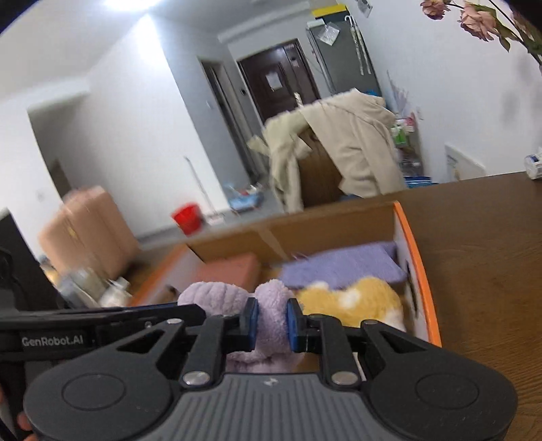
sensor-to-spot at pixel x=87, y=338 distance: 85 mm
depth order the spot at pixel x=426, y=371 vs the spot at pixel x=408, y=190 - farther: the spot at pixel x=408, y=190
closer: the spot at pixel x=165, y=169 or the spot at pixel x=394, y=164: the spot at pixel x=394, y=164
the spot at pixel x=145, y=110 depth from viewpoint: 2347 mm
the spot at pixel x=384, y=331 distance to camera: 82 mm
dist the spot at pixel x=426, y=371 to the spot at pixel x=87, y=338: 130 mm
